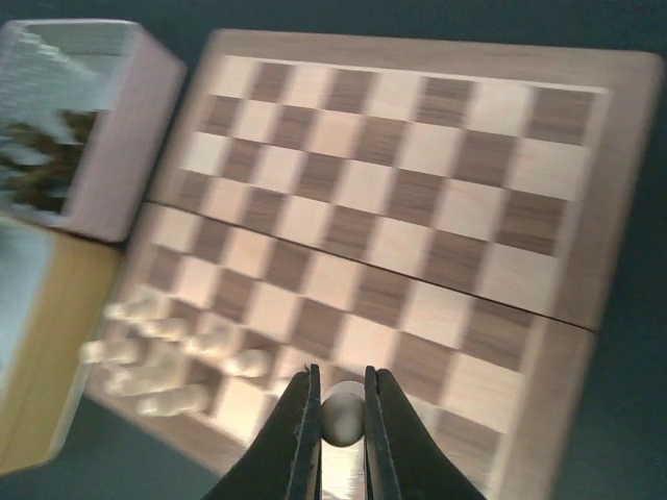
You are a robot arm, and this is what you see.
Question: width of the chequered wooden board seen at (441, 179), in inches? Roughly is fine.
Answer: ~5 in

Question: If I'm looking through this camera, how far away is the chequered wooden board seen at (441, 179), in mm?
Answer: ~225 mm

